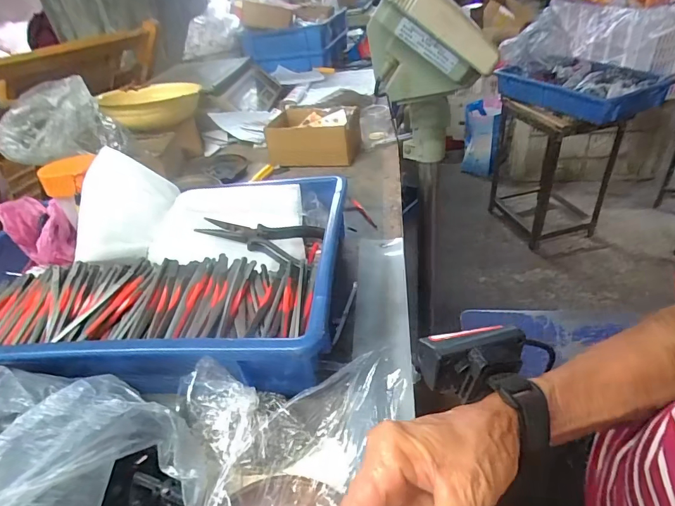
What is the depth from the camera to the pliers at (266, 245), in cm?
47.9
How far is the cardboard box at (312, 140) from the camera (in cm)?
73.4
